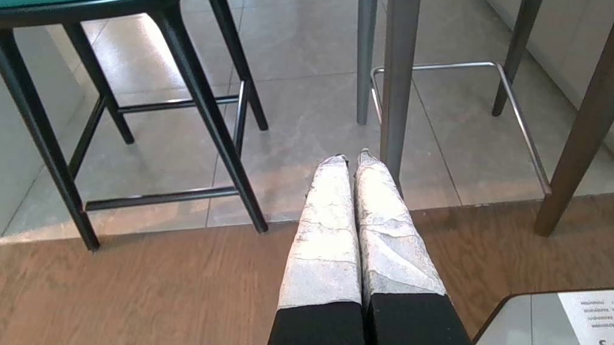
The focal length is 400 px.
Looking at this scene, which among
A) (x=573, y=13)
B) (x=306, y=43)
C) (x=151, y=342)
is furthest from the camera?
(x=306, y=43)

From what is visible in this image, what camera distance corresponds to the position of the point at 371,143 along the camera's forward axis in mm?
1011

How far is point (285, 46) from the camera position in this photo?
1403 millimetres

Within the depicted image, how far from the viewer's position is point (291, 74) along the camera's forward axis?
1.279m

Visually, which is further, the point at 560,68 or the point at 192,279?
the point at 560,68

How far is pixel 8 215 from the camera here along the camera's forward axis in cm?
93.4

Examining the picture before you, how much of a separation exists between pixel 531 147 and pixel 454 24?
63.8 centimetres

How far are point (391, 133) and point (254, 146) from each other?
48.6cm

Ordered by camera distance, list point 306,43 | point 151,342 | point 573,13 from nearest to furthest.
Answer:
point 151,342 < point 573,13 < point 306,43

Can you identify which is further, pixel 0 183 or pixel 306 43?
pixel 306 43

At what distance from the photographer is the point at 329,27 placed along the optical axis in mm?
1452

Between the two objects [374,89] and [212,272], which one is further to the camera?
[374,89]

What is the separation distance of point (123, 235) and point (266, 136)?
0.433m

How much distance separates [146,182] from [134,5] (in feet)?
1.715

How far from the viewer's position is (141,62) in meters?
1.429

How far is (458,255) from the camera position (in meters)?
0.768

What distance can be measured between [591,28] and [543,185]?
399 mm

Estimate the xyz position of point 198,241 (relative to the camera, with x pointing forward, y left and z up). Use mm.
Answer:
(833, 227, -145)

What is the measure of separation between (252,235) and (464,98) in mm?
681

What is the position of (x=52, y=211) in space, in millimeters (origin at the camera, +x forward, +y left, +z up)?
(955, 610, -94)

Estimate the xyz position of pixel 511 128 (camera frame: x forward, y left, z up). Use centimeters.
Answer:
(97.7, -50.3, 10.8)

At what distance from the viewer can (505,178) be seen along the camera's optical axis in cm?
87.7

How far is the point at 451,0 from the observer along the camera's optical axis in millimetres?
1480
